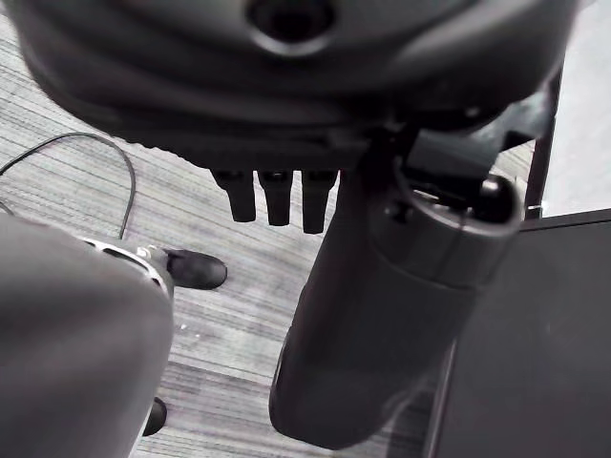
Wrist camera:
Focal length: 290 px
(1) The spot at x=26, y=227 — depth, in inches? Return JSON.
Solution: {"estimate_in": 5.3}
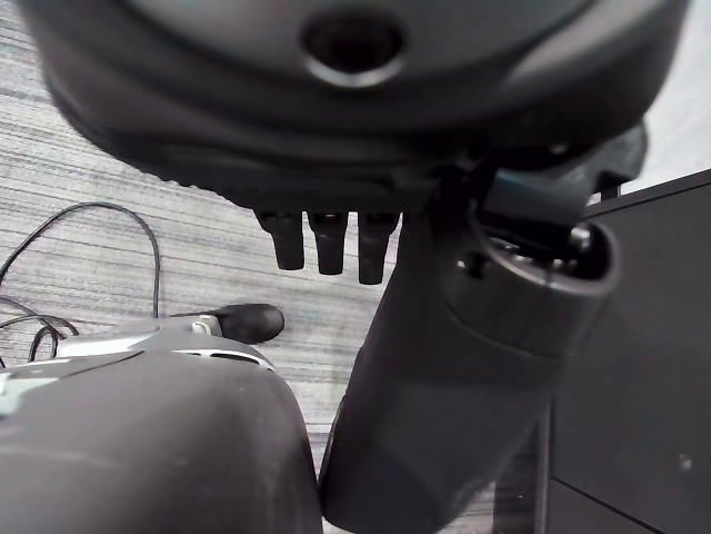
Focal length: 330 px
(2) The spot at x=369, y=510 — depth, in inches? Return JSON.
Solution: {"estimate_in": 4.7}
